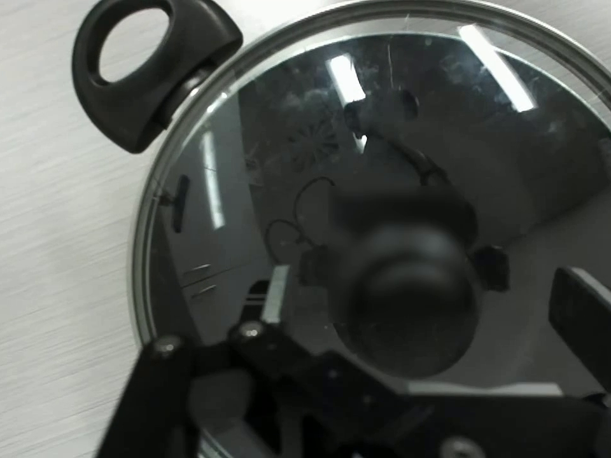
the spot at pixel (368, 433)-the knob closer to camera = spot at pixel (368, 433)
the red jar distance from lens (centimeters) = Not in this picture.
